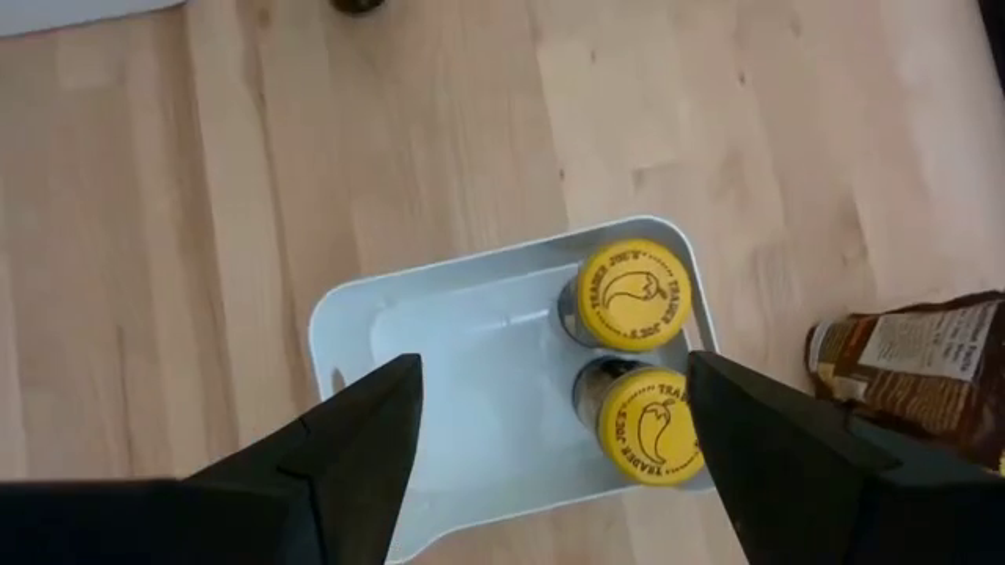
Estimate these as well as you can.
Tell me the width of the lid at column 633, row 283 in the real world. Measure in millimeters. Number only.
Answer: 47
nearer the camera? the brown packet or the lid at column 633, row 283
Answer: lid
